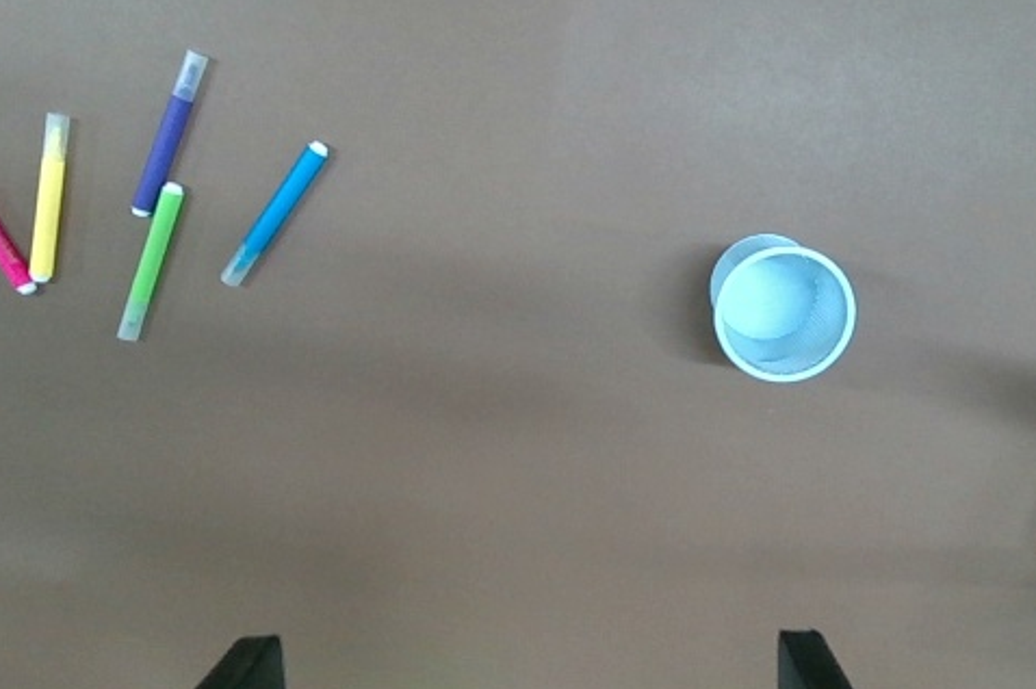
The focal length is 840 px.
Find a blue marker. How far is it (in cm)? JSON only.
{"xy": [311, 163], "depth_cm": 62.6}
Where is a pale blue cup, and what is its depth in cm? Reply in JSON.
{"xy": [783, 300], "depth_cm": 62.3}
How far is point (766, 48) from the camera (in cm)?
59.9
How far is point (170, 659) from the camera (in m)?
0.734
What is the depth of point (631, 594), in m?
0.693
